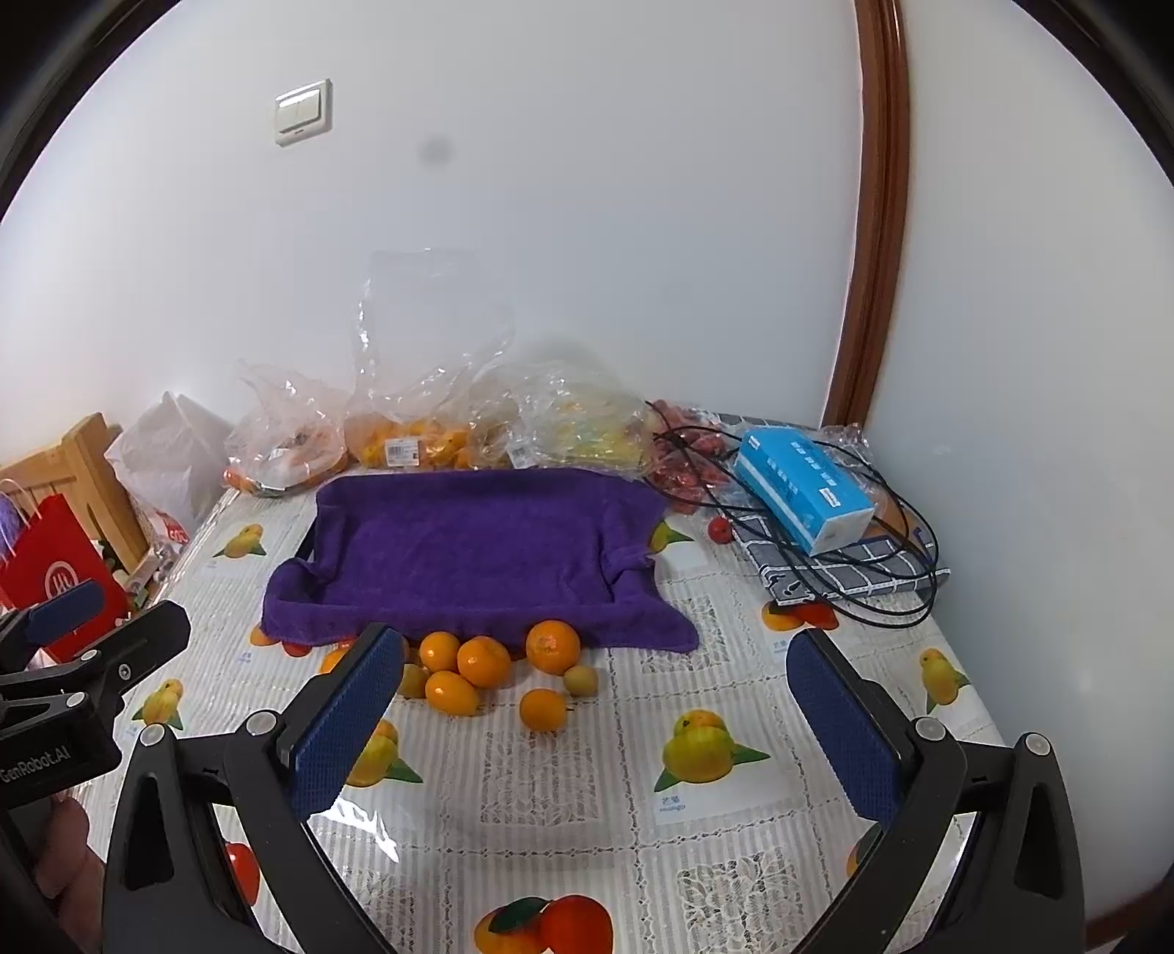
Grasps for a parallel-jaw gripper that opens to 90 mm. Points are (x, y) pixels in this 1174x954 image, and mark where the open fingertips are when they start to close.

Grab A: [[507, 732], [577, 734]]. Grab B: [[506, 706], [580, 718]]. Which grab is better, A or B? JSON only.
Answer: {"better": "B", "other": "slips"}

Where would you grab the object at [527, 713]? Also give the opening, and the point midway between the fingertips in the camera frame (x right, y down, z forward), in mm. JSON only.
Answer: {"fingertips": [[543, 685], [543, 741]], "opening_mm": 47, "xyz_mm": [-38, 152, 297]}

